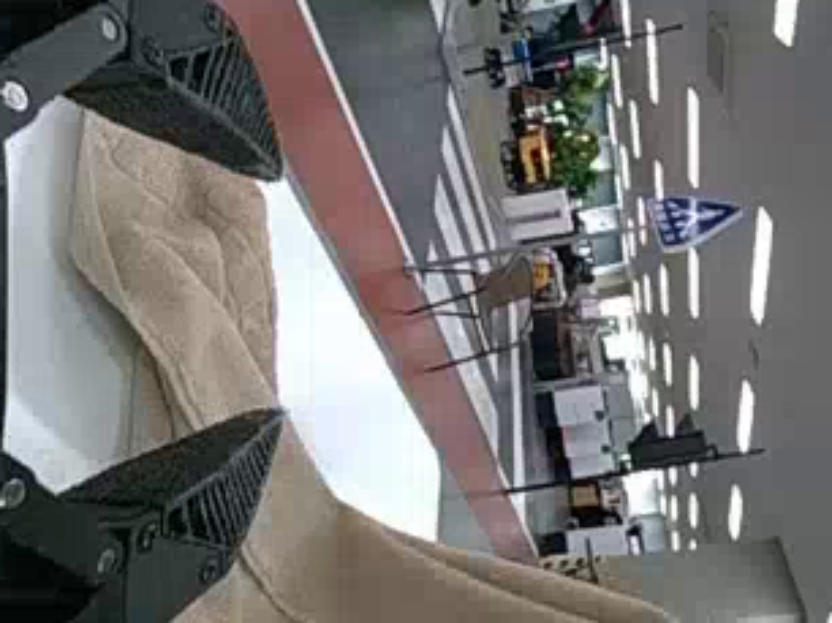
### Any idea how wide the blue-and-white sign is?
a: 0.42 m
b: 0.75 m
a

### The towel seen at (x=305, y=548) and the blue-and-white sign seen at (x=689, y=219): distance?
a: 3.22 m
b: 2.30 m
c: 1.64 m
a

